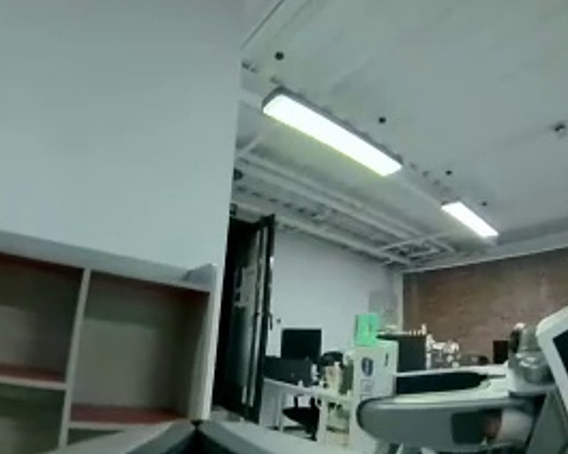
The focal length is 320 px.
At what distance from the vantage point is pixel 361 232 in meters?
4.433

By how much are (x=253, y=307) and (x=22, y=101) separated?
3041mm

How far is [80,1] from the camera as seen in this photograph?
2.356ft

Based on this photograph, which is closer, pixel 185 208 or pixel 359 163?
pixel 185 208

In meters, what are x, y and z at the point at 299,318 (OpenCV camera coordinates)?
(0.200, 1.063, 3.764)

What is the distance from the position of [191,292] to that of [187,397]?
0.728 ft

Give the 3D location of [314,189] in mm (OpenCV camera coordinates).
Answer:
(307, -380, 3355)

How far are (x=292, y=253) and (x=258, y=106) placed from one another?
2135mm

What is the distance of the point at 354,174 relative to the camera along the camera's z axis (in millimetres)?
3229

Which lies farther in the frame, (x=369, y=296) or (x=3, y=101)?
(x=369, y=296)

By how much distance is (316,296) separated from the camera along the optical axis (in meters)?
4.005

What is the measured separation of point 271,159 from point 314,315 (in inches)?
79.58

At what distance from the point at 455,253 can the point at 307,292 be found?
7.636 feet

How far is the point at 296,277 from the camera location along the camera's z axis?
3.893m

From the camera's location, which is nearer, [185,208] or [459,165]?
[185,208]

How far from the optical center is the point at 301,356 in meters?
3.137

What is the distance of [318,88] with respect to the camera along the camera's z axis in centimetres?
225.6

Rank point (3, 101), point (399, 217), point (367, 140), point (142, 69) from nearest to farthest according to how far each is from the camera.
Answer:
1. point (3, 101)
2. point (142, 69)
3. point (367, 140)
4. point (399, 217)

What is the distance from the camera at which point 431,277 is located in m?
4.805

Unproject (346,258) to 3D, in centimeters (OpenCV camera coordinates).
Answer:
(85.6, 41.6, 451.6)

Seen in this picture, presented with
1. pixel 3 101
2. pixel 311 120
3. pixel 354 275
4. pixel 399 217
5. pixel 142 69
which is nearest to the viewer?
pixel 3 101

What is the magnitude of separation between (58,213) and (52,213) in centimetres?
1.4

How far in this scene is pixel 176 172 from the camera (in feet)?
2.575
